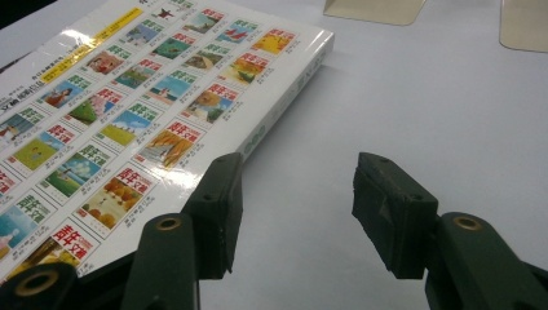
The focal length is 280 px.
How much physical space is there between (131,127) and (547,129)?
243mm

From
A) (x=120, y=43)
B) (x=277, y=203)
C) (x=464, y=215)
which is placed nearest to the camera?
(x=464, y=215)

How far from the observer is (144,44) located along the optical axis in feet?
0.687

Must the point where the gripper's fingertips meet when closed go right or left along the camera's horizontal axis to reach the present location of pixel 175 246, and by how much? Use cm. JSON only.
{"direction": "left", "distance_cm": 2.9}

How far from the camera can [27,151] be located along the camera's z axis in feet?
0.540

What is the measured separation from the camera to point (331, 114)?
190mm

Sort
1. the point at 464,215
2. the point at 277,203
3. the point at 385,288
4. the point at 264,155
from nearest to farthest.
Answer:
1. the point at 464,215
2. the point at 385,288
3. the point at 277,203
4. the point at 264,155

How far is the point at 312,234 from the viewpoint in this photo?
0.462 ft

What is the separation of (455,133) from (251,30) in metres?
0.155

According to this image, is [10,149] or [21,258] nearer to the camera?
[21,258]

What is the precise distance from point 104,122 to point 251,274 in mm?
128

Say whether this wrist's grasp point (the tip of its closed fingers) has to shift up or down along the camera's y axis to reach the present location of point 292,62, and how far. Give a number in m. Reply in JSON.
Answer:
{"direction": "up", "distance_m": 0.069}

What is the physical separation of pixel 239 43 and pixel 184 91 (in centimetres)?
5.6

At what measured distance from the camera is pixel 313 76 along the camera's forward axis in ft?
0.714

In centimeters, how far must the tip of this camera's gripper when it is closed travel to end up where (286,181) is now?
5.0

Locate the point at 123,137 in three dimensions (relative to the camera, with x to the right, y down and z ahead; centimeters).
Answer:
(-8.9, -1.1, 16.5)

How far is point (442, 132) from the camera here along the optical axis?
16.9cm

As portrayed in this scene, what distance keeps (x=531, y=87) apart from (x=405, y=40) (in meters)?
0.092

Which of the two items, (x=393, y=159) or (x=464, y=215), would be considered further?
(x=393, y=159)

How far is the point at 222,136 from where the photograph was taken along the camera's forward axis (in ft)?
0.521

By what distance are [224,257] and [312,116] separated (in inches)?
5.35

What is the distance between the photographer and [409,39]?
0.232m

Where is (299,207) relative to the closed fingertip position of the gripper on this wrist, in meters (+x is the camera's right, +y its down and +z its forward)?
(0.005, 0.021, 0.038)

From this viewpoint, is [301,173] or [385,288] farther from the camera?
[301,173]

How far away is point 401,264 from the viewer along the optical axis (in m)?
0.072

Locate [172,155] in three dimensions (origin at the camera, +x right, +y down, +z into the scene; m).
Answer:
(-0.056, 0.000, 0.156)

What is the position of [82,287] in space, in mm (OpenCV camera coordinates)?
(-38, 26, 55)
